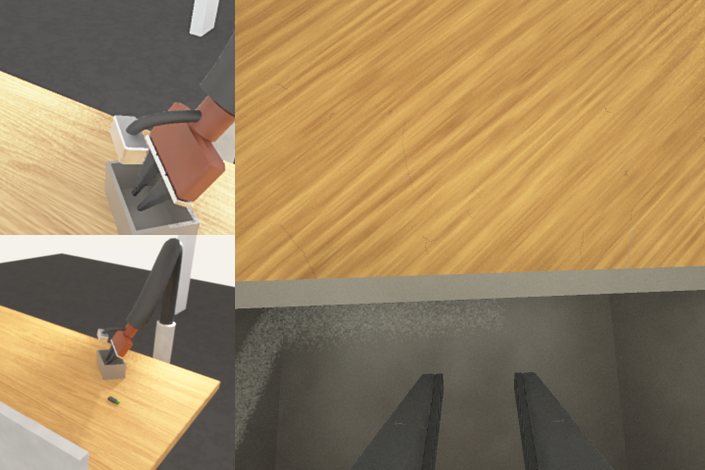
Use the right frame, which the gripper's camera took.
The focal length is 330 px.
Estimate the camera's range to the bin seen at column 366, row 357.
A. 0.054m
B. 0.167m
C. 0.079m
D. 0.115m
D
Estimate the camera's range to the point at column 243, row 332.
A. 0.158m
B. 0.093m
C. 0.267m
B
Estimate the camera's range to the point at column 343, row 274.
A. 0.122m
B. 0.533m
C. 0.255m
A
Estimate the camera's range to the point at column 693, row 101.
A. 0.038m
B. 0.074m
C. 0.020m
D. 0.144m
D
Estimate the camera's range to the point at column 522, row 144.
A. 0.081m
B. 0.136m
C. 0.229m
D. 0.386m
B
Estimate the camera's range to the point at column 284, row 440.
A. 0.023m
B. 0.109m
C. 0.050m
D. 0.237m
B
